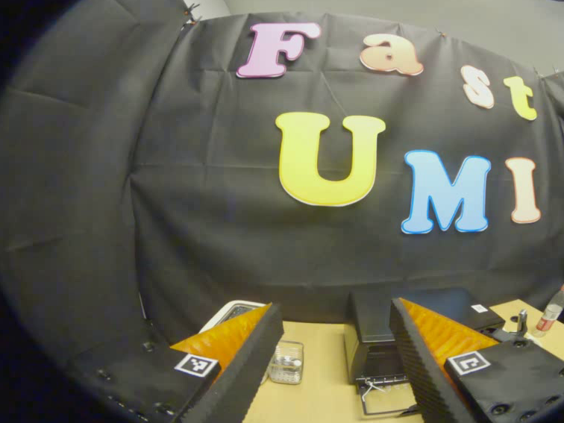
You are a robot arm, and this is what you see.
Report the depth value at the point at (459, 43). -> 23.6 inches
How distant is the point at (459, 43) from the point at (343, 352)? -> 59.4 inches
Need to know the nearer one: the point at (367, 102) or the point at (168, 313). -> the point at (367, 102)
Judging by depth only, is the point at (296, 259) nearer to the viewer than the point at (259, 362)? Write 1 for yes and 0 for no. -> 0
Depth to the point at (513, 193), please. -> 24.3 inches
the camera and the point at (343, 352) less than 44 inches apart? Write 1 for yes and 0 for no. -> 1
